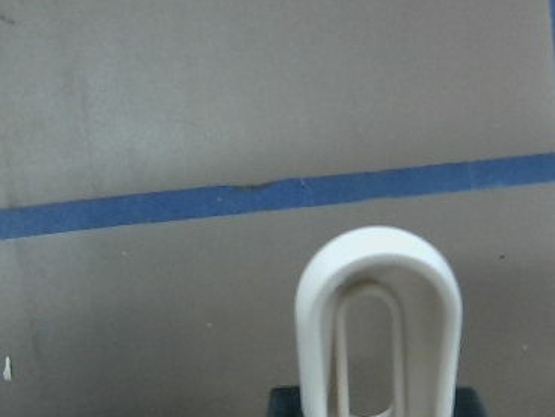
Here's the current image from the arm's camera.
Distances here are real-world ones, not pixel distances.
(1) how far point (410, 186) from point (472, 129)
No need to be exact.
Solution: 3cm.
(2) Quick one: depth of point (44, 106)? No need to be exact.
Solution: 24cm.
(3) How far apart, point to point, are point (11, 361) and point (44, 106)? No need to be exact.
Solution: 9cm.
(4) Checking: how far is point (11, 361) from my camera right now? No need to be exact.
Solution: 24cm.
